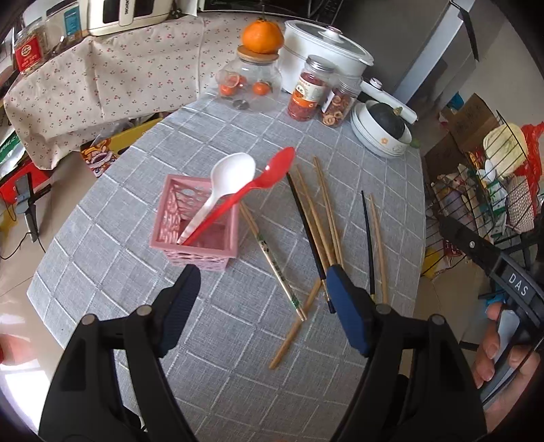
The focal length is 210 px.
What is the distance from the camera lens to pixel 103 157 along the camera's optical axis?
470 mm

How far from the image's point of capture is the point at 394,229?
362 millimetres

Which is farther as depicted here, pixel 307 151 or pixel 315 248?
pixel 307 151

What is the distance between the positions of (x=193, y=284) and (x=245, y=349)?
18.3 centimetres

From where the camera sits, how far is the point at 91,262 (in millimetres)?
216

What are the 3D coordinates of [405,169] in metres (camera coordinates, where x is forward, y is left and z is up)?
(0.455, -0.381, 0.119)

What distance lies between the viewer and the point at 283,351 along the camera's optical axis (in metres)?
0.23

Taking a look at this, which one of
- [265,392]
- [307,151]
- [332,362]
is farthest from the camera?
[307,151]

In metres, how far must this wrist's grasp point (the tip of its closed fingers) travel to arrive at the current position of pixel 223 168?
0.10

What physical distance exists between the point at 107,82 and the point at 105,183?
326mm

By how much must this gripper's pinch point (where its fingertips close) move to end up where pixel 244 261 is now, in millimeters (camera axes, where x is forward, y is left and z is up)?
(144, 23, -29)

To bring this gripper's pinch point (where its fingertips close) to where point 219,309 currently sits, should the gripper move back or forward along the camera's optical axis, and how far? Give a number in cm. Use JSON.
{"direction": "forward", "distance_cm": 10.9}

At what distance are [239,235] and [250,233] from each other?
0.050 ft

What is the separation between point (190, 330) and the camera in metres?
0.22

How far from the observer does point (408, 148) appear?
509mm

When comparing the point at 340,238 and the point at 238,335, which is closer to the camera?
the point at 238,335

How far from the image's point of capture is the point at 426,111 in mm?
766

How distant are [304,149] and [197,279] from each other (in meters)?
0.34

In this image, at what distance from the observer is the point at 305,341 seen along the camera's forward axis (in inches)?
9.54

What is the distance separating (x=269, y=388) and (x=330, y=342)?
0.356 ft

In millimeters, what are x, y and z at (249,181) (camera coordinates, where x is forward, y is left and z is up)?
(182, 12, 29)

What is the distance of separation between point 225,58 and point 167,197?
0.54 meters

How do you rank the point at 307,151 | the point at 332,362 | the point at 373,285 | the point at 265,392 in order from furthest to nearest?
the point at 307,151
the point at 373,285
the point at 332,362
the point at 265,392

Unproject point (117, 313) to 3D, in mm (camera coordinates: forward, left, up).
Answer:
(200, 189, -129)

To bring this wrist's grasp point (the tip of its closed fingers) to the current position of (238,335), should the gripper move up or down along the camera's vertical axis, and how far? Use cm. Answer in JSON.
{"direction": "down", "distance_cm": 11.8}

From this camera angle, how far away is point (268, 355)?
226 mm

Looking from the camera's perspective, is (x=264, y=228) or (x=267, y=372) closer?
(x=267, y=372)
